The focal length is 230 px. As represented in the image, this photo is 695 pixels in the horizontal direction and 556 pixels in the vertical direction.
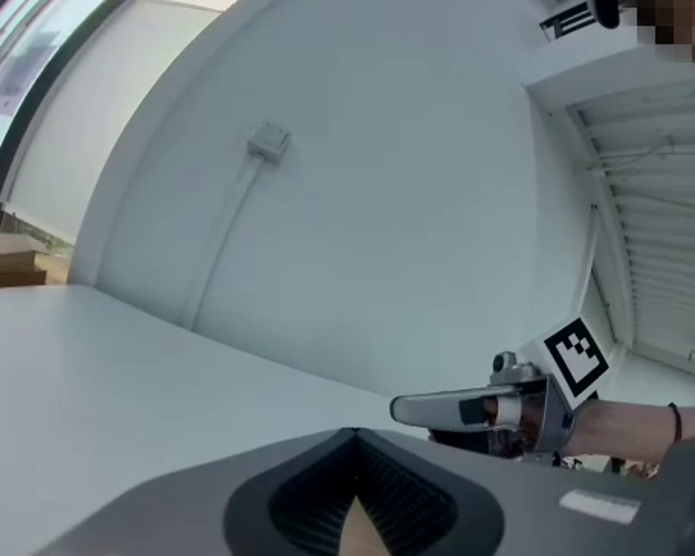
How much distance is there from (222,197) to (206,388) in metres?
0.450

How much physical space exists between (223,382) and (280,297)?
0.840ft

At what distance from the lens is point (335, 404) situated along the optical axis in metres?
0.501

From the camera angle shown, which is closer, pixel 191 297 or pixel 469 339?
pixel 191 297

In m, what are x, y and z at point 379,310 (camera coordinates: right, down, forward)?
(0.098, 0.099, 0.692)

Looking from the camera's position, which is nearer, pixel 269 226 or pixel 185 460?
pixel 185 460

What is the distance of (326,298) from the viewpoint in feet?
2.086

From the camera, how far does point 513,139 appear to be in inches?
34.44

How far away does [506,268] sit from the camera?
2.906 ft

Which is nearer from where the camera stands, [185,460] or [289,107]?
[185,460]

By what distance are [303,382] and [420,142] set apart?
80.7cm

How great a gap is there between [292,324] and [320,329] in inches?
3.10

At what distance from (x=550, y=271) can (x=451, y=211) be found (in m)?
0.829

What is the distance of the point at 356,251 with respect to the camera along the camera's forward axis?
65.7 centimetres

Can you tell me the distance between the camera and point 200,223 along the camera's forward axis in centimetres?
52.4

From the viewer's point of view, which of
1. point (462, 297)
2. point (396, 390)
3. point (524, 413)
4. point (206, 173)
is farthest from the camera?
point (462, 297)

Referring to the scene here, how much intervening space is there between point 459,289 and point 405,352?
1.007 ft

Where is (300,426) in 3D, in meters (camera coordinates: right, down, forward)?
(-0.105, 0.319, 0.428)

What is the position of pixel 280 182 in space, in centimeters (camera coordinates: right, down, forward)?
(-17.3, -25.2, 58.2)

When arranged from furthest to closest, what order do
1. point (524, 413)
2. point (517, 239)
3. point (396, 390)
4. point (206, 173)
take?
point (517, 239)
point (396, 390)
point (206, 173)
point (524, 413)

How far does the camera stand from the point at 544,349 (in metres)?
0.151

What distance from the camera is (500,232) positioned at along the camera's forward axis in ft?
2.811

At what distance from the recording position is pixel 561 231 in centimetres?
106.6
